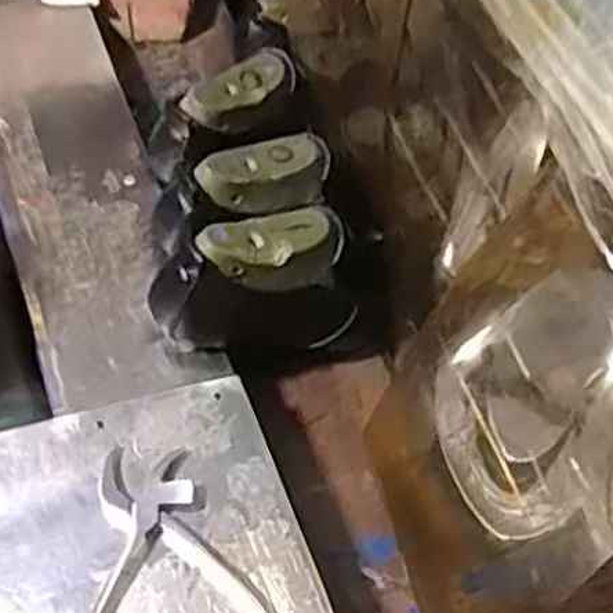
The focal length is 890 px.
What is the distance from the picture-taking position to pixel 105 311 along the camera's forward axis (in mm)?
665

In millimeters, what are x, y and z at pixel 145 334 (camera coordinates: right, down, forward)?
(-122, 23, 661)

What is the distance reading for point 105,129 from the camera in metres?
0.972

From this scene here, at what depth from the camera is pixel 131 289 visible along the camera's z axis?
675 mm

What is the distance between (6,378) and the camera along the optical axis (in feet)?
2.084

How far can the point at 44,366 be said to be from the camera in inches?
24.71

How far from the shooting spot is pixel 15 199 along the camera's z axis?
0.727m

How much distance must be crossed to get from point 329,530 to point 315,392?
0.378ft

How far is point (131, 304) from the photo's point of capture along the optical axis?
2.189ft

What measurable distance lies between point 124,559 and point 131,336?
0.182 metres

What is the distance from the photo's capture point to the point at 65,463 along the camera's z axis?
1.861ft

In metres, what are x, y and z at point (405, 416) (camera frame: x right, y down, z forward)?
(0.066, 0.077, 0.609)

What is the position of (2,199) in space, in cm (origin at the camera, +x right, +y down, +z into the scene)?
(-24.9, -8.5, 72.3)

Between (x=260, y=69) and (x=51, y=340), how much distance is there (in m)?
0.294

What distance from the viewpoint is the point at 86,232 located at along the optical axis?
0.712 m
